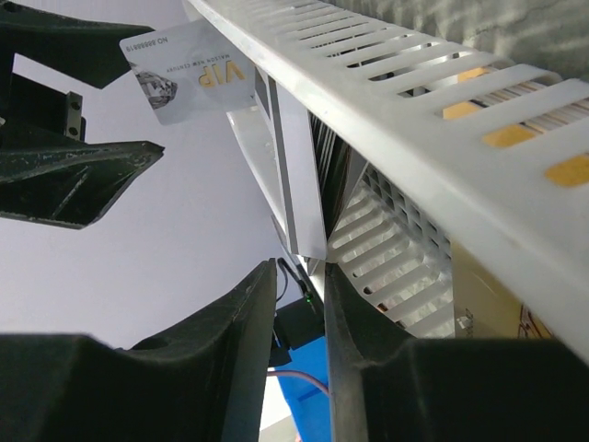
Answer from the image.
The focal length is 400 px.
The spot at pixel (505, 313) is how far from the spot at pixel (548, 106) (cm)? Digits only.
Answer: 4.2
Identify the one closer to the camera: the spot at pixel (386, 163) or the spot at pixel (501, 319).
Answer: spot at pixel (386, 163)
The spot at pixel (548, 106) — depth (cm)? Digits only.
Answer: 6.0
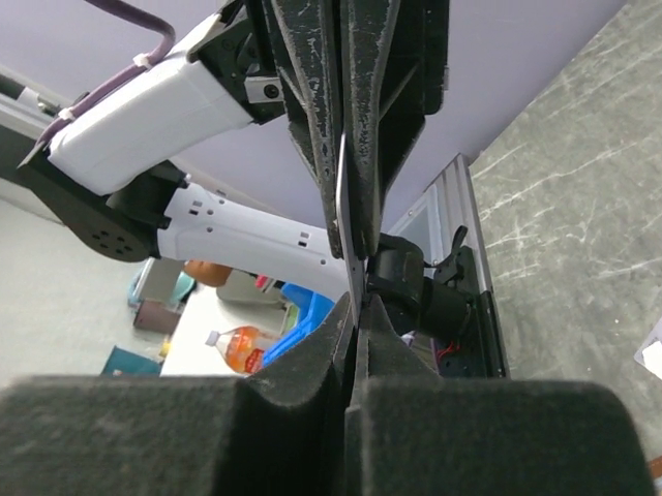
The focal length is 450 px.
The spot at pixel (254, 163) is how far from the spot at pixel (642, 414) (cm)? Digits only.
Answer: 62.3
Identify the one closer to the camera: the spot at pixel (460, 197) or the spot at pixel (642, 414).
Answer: spot at pixel (642, 414)
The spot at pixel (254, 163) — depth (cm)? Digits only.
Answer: 74.7
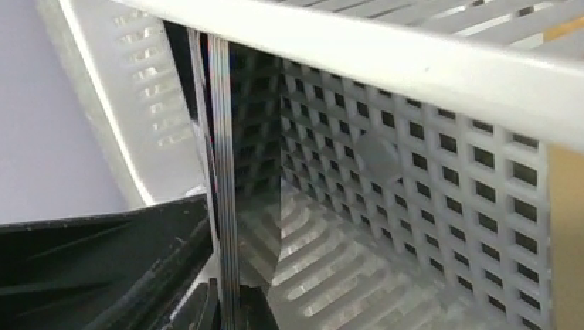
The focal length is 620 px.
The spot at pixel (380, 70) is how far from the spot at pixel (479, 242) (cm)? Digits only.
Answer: 6.4
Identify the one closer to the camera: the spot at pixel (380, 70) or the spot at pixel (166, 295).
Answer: spot at pixel (380, 70)
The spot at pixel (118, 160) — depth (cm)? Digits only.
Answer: 63.4
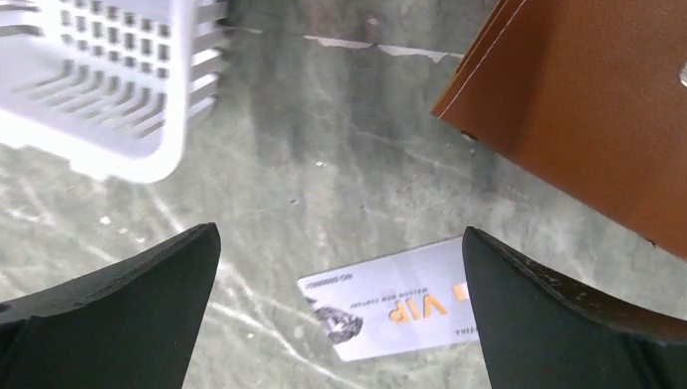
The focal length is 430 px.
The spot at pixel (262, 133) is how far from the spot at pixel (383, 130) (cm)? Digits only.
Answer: 5.0
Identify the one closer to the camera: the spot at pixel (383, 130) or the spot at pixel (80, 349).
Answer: spot at pixel (80, 349)
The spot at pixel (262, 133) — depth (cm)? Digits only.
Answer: 17.7
